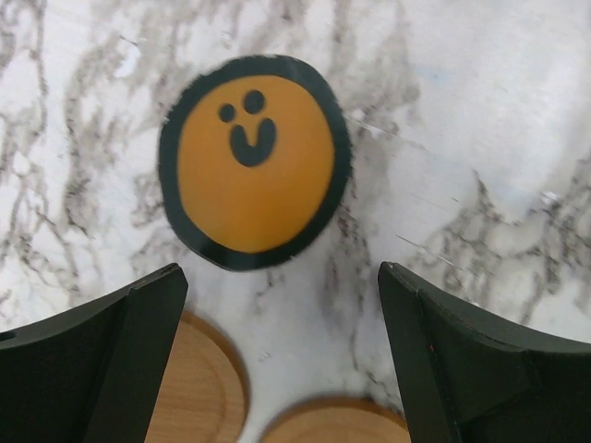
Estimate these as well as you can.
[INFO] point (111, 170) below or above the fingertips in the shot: Above.
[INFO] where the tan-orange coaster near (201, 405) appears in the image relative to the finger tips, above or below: Below.
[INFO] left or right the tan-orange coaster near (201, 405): Left.
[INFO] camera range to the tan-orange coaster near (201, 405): 17.1 centimetres.
